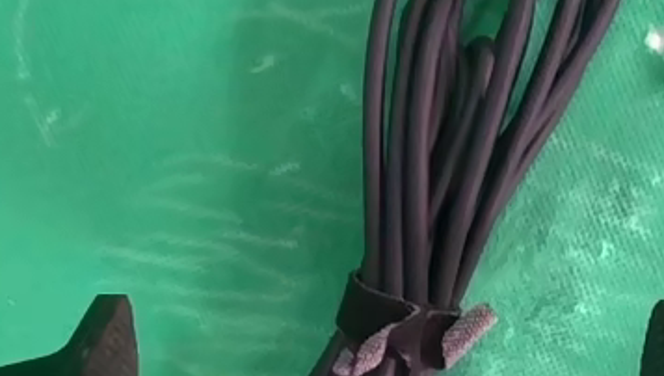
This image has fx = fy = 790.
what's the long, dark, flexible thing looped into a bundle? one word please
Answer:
cable
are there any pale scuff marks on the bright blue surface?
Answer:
there are pale scuffs, but the surface is green, not blue.
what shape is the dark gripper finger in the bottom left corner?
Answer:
it slopes up to a blunt, flat-topped tip.
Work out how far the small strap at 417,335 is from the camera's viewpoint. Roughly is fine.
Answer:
approx. 6 in
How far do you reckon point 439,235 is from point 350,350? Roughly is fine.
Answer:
approx. 1 in
